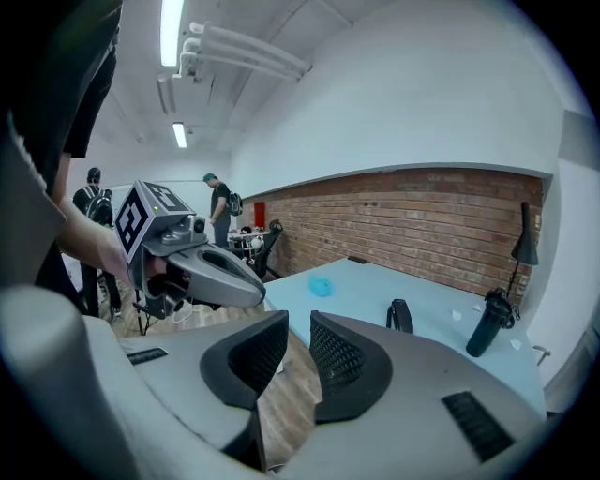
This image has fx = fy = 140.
**Let me know whether the spot at (184, 277) is farther from the camera than 0.2 m. Write 1 for yes and 0 for no.**
0

**Let me know whether the spot at (224, 163) is farther from the camera than 2 m. Write 1 for yes and 0 for no.**
1

**Let me know whether the spot at (253, 144) is farther from the camera than 4.2 m. Write 1 for yes and 0 for no.**
0

**Let me know whether the spot at (309, 170) is farther from the camera than 3.1 m. Write 1 for yes and 0 for no.**
0

**Let me know whether the spot at (322, 307) is farther from the camera than 0.25 m. Write 1 for yes and 0 for no.**
1

**Let me know whether the spot at (187, 129) is farther from the camera than 1.1 m. Write 1 for yes and 0 for no.**
1

**From where this photo was taken, how far away is the spot at (247, 115)? Round it. Tell me briefly.**
Approximately 2.4 m.

